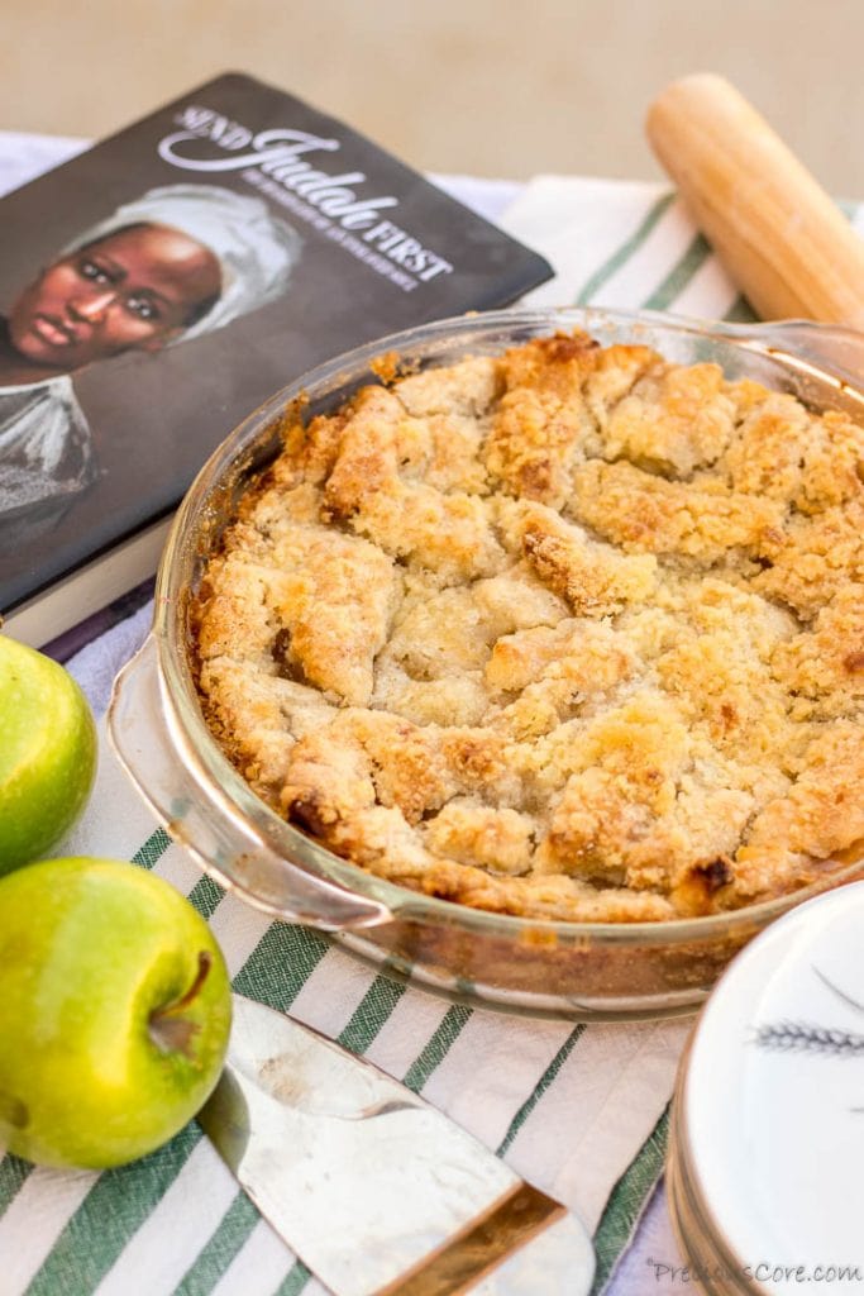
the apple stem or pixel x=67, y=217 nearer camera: the apple stem
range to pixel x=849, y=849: 0.490 meters
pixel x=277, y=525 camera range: 0.560 meters
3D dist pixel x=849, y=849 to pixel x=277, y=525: 0.171 meters
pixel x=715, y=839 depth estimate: 0.494 meters
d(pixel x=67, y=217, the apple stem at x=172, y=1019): 0.289 meters
